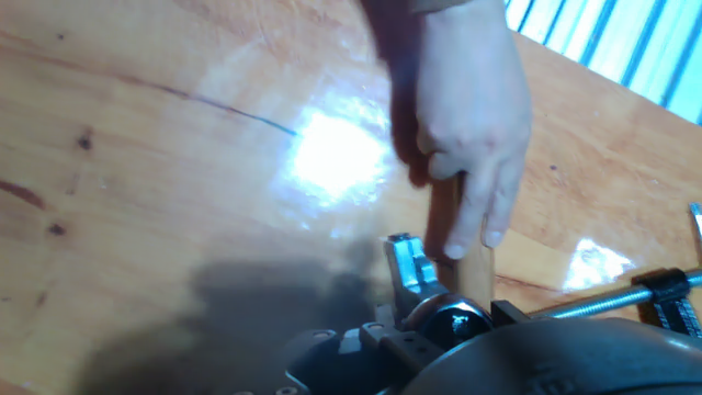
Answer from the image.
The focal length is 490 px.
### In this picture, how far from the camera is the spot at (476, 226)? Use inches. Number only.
15.3

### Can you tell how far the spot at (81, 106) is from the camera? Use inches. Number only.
15.8

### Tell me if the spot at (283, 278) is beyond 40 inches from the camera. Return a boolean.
False

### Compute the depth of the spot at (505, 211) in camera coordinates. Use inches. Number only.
15.4

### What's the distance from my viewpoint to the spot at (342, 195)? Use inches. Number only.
16.9

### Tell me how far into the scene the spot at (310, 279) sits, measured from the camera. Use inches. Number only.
16.8

